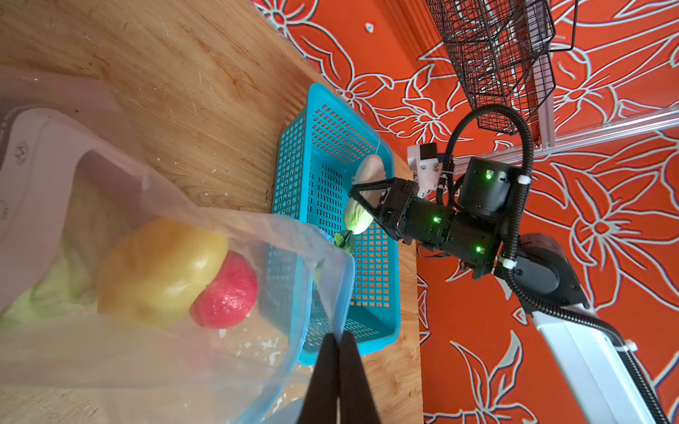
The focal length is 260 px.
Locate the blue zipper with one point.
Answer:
(297,342)

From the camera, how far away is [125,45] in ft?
0.924

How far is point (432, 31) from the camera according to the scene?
0.500 meters

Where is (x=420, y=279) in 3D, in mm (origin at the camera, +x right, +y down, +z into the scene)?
(275, 211, 913)

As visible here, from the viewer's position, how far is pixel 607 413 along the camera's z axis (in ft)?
0.938

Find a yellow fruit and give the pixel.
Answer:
(162, 270)

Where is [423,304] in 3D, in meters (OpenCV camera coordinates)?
(0.276, 0.279, 0.885)

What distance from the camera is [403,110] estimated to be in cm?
70.2

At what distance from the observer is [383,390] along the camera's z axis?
602mm

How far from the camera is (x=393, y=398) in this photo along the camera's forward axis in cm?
62.6

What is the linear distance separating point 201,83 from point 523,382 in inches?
36.42

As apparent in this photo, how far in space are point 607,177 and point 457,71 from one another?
0.587m

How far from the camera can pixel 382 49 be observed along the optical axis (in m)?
0.538

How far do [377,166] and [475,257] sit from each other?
0.192 meters

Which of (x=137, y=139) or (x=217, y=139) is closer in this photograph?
(x=137, y=139)

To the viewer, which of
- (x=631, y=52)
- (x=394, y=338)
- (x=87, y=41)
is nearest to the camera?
(x=87, y=41)

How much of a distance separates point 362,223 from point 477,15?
401mm

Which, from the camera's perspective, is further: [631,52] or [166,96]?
[631,52]

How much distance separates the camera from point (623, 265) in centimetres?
63.1
